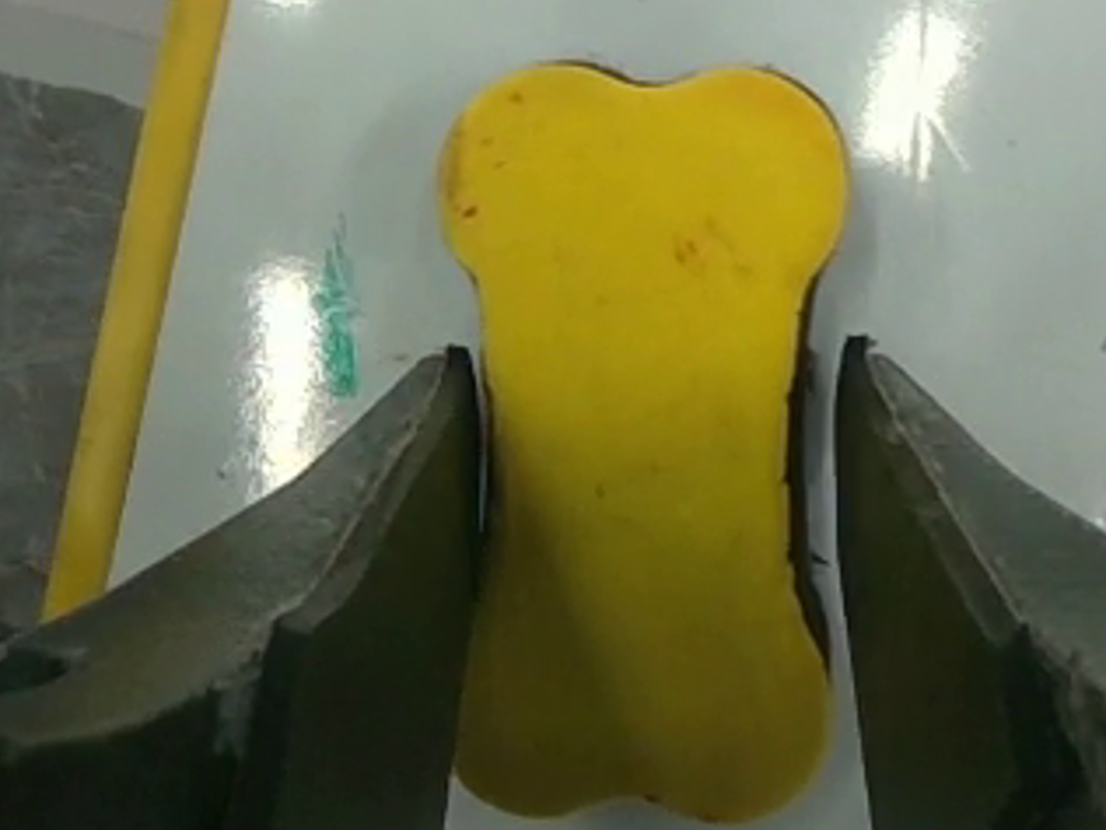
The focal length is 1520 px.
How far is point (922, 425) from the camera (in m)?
0.119
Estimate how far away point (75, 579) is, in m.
0.159
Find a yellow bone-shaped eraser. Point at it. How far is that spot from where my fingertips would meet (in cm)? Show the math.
Where the fingertips would meet: at (658, 386), depth ~ 15.0 cm
Yellow bone-shaped eraser: at (645, 250), depth ~ 14.0 cm
Forward = object depth - fingertip depth = 14.0 - 15.0 = -1.0 cm
Right of the fingertips ~ -0.1 cm
Down from the fingertips ~ -1.4 cm
Straight-line distance = sqrt(forward**2 + right**2 + down**2) = sqrt((-1.0)**2 + (-0.1)**2 + (-1.4)**2) = 1.7 cm
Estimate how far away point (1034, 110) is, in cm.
15.6
